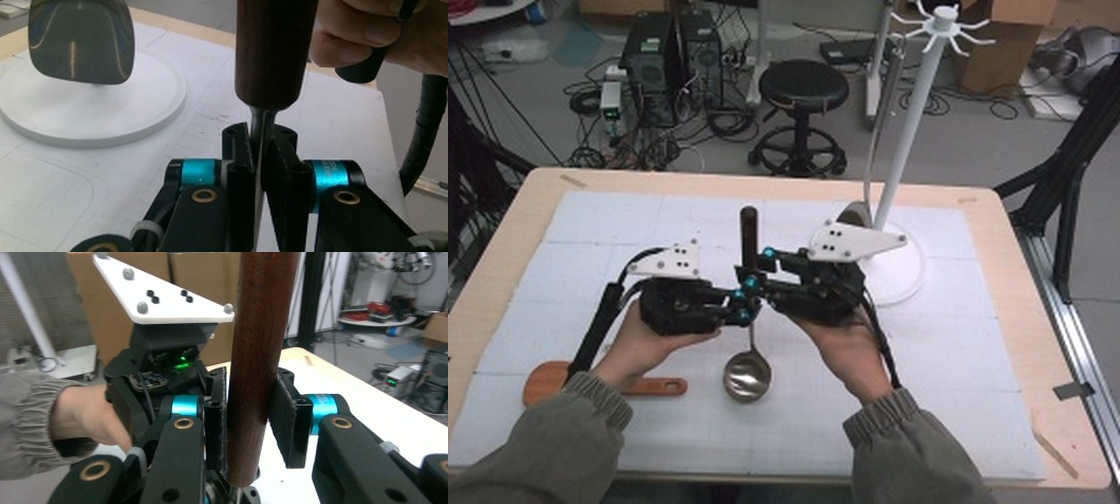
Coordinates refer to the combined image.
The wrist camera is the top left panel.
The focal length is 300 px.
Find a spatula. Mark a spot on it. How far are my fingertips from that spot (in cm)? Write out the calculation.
Where the fingertips would meet: at (252, 154), depth: about 11.4 cm
Spatula: at (82, 28), depth: about 24.8 cm
Forward = object depth - fingertip depth = 24.8 - 11.4 = 13.4 cm
Right of the fingertips: about -13.1 cm
Down from the fingertips: about -9.7 cm
Distance = sqrt(forward^2 + right^2 + down^2) = sqrt(13.4^2 + (-13.1)^2 + (-9.7)^2) = 21.1 cm
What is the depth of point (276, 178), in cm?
8.8
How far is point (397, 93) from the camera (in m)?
1.74
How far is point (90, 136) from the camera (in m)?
0.29
